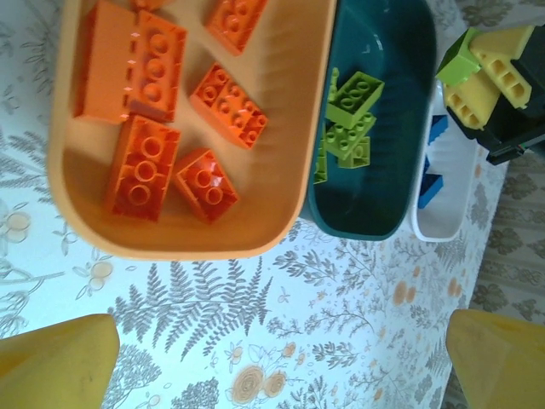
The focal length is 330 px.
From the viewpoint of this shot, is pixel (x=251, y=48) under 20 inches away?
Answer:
yes
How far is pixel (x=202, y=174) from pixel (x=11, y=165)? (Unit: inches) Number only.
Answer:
4.4
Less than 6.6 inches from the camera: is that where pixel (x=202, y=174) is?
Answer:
no
